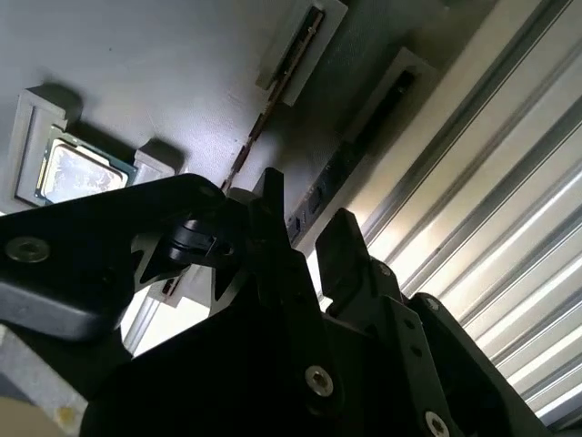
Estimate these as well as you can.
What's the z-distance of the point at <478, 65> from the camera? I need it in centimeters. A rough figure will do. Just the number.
14
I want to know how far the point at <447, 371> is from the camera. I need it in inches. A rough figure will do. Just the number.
4
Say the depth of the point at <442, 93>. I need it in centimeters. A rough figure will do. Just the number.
15
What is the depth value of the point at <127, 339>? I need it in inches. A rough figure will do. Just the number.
9
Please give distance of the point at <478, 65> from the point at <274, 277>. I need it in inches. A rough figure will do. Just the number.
5
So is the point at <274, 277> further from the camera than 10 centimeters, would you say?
no
